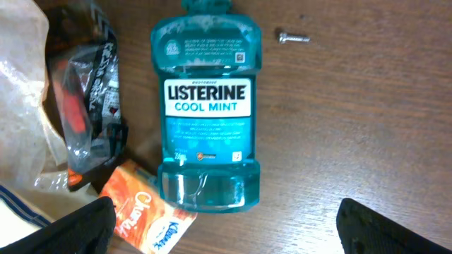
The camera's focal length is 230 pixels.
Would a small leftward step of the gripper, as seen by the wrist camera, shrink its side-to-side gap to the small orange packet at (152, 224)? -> Yes.
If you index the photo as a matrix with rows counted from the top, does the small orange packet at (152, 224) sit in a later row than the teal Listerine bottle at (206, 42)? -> Yes.
